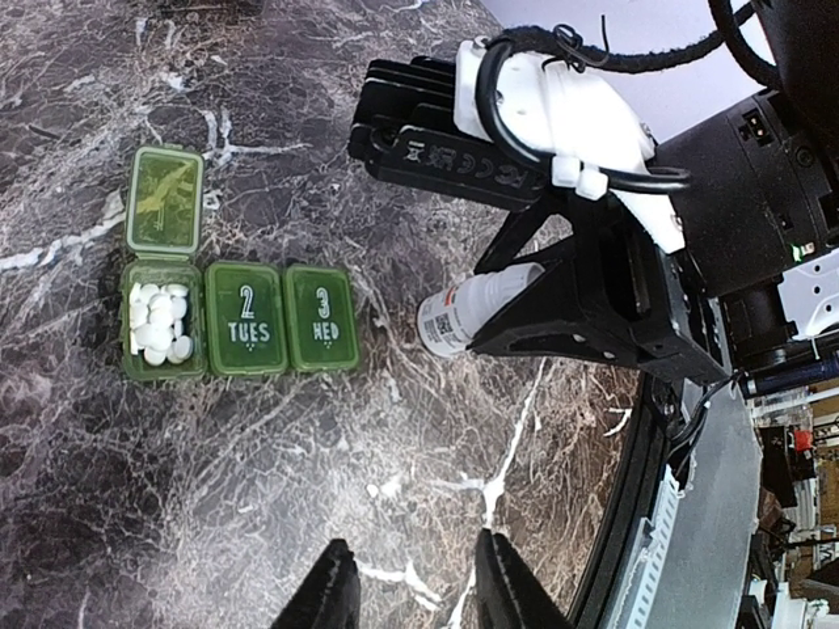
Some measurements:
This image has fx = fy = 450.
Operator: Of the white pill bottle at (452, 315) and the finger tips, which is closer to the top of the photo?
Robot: The white pill bottle at (452, 315).
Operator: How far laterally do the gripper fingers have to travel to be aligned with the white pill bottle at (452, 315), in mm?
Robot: Right 17 mm.
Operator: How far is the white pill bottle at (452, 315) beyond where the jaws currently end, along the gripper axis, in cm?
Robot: Approx. 12.7 cm.
